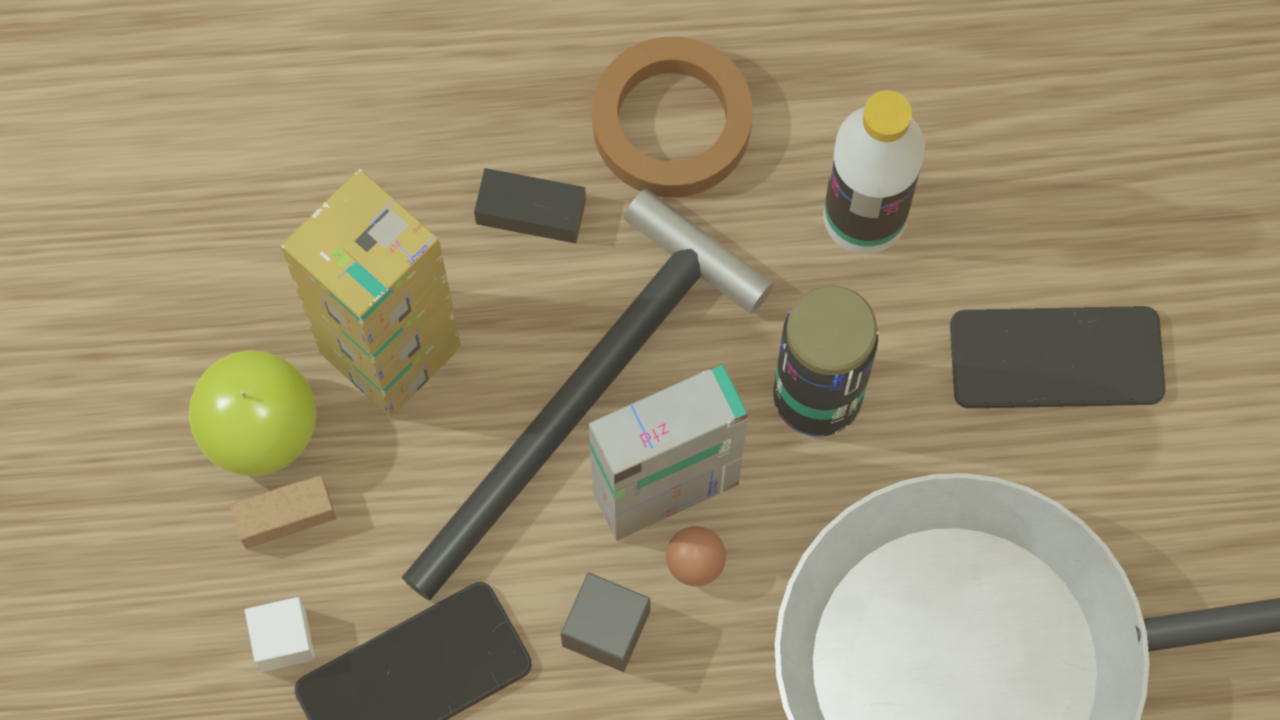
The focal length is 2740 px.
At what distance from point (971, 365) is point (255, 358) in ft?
1.574

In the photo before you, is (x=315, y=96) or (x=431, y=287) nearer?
(x=431, y=287)

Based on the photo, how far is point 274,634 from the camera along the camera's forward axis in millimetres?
1774

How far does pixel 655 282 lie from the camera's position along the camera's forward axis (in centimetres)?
185.9

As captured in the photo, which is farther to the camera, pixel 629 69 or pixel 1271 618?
pixel 629 69

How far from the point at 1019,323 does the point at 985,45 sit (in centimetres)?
21.0

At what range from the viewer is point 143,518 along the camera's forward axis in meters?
1.834

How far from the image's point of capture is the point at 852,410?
1.812m

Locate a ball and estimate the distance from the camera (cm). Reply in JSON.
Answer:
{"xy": [696, 556], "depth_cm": 178.6}

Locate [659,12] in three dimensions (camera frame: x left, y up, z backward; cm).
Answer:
(-1.4, 24.6, -194.4)

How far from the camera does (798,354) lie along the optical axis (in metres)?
1.712

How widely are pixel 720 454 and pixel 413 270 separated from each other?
232 mm

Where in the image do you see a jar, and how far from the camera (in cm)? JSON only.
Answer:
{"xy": [825, 360], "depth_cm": 170.8}

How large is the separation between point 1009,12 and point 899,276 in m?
0.215

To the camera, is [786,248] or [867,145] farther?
[786,248]

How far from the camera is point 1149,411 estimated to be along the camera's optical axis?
1856 mm

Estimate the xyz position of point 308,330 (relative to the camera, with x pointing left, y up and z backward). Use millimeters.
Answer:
(226, 20, -1873)

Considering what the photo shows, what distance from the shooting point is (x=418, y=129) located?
1.918 meters

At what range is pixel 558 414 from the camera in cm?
182.9
